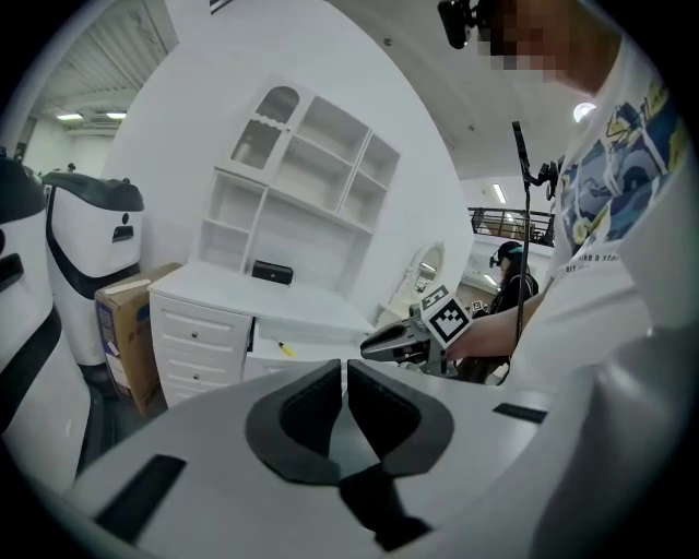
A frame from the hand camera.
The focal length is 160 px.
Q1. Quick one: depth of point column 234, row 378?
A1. Roughly 0.548 metres from the viewpoint.

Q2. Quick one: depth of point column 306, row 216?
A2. Roughly 1.036 metres from the viewpoint.

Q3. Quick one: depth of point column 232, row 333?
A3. Roughly 0.505 metres from the viewpoint.

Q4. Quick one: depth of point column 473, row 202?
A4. Roughly 4.092 metres from the viewpoint.

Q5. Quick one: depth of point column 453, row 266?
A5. Roughly 2.056 metres from the viewpoint.

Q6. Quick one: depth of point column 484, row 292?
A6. Roughly 4.516 metres from the viewpoint.

